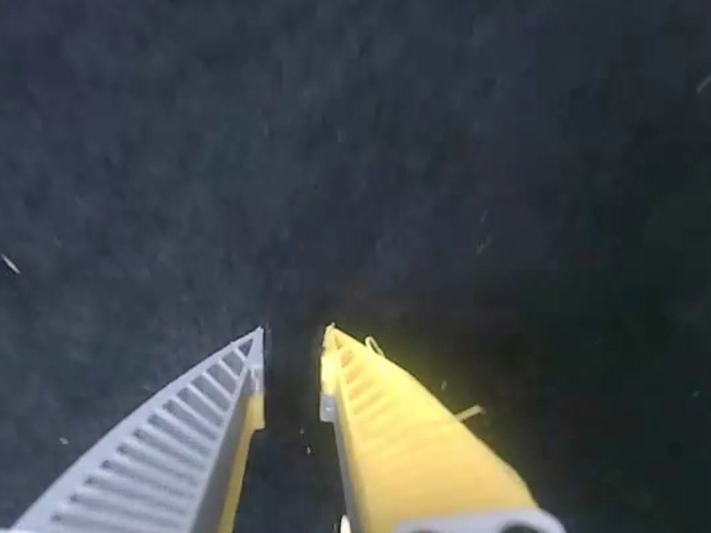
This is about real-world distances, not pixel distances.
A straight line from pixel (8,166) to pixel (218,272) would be 55 mm long.
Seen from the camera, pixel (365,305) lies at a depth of 143 mm.
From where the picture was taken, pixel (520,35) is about 143 mm away.
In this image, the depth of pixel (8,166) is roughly 139 mm.
